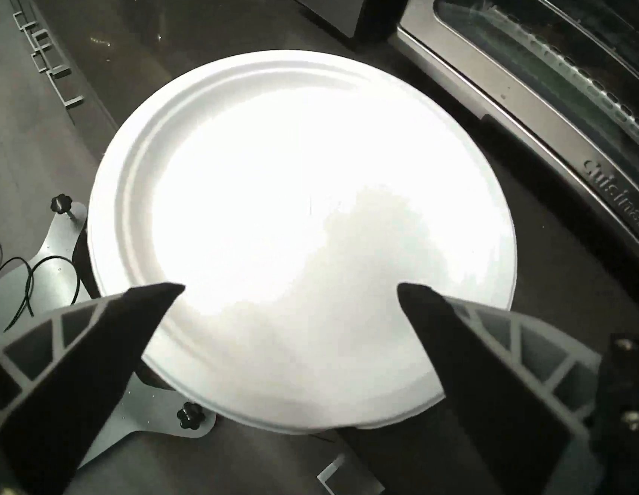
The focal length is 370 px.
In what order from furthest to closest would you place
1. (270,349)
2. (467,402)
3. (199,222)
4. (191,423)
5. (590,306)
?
(191,423) > (590,306) > (199,222) > (270,349) > (467,402)

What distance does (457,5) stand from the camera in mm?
212

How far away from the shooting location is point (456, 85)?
24.9 centimetres

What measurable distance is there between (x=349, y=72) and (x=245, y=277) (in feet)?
0.585

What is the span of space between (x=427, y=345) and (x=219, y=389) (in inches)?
3.86

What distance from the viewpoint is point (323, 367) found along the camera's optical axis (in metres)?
0.183

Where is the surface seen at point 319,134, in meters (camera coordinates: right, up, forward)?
(0.001, 0.081, 0.255)

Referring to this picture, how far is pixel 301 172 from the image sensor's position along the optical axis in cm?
23.9

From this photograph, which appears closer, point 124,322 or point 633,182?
point 124,322

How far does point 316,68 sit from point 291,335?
0.650 feet

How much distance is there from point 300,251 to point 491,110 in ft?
0.534

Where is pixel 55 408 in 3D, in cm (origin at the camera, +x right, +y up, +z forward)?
(-5.2, -3.3, 6.5)

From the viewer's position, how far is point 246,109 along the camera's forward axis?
9.80 inches

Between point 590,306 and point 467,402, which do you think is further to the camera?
point 590,306

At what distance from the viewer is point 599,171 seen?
20.7 centimetres

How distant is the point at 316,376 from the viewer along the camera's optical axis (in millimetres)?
178

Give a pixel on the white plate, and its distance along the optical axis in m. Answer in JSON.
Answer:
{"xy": [294, 224], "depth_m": 0.222}

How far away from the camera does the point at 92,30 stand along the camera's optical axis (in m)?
0.267
